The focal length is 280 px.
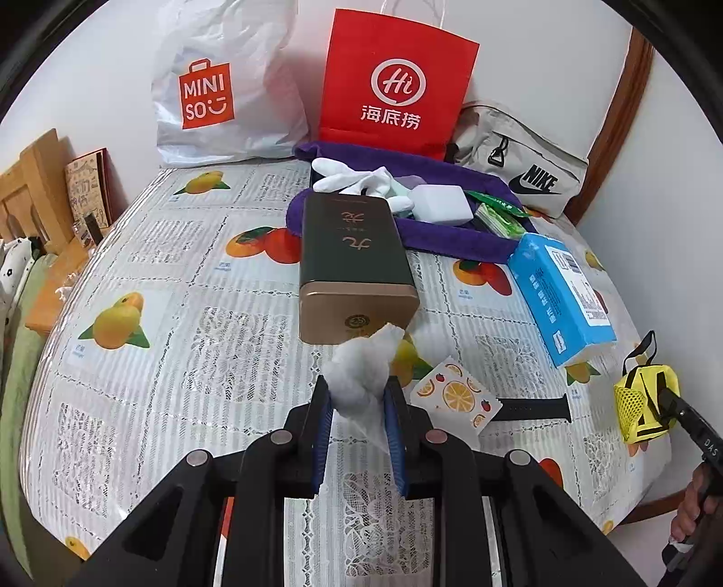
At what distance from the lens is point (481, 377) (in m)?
0.222

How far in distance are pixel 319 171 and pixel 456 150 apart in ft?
0.984

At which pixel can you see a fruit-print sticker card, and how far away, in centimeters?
(457, 398), 20.1 centimeters

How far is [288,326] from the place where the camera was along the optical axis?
0.720ft

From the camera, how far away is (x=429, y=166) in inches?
16.13

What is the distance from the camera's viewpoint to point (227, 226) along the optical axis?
0.276m

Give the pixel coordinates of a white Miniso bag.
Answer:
[226, 86]

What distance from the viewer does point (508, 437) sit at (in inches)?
7.55

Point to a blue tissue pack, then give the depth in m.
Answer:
(561, 289), 0.235 m

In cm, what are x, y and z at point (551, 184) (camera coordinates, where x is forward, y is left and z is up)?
(42.2, -40.1, 26.6)

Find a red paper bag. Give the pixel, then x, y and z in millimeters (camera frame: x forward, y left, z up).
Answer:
(398, 86), at (319, -64, 352)

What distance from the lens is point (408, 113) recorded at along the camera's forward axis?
35.7cm

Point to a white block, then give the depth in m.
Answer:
(441,203), 0.304 m

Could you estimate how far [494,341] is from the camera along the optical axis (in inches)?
9.81

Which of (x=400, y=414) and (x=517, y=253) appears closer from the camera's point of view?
(x=400, y=414)

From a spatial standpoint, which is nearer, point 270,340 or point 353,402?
point 353,402

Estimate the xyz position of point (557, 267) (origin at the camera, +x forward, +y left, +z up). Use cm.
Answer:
(25.2, -22.8, 5.2)

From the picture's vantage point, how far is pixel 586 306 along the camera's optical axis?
22.6 centimetres

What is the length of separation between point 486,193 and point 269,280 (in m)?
0.404

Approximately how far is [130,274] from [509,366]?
15.42 inches

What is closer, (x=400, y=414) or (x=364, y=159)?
(x=400, y=414)

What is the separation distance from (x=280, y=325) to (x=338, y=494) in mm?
136

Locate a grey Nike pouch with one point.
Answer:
(520, 167)
